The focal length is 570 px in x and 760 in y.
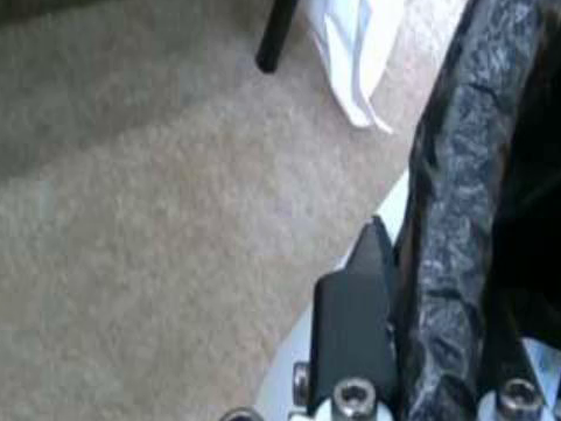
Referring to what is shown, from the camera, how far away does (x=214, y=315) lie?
0.513 m

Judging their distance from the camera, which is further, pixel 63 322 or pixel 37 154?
pixel 37 154

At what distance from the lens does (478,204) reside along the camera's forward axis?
0.096 m

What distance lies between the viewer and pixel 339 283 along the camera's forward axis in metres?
0.117

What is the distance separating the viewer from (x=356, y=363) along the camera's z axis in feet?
0.327

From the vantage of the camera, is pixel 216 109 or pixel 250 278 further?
pixel 216 109

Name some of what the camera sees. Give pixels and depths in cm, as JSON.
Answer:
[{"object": "black bag", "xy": [464, 138], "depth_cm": 9.8}]

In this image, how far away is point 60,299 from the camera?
46.7 centimetres

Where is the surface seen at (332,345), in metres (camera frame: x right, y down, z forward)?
(0.010, 0.019, 0.104)

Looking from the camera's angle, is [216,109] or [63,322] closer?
[63,322]

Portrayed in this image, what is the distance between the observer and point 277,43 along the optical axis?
26.13 inches

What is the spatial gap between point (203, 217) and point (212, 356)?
11.0 cm

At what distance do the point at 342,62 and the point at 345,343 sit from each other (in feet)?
1.883

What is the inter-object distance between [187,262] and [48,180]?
126mm

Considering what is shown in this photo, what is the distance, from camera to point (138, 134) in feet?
1.875

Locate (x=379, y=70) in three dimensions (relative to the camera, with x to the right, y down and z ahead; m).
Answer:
(0.116, -0.121, 0.659)

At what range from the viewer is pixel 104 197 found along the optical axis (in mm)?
526

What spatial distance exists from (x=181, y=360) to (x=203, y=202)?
5.14 inches
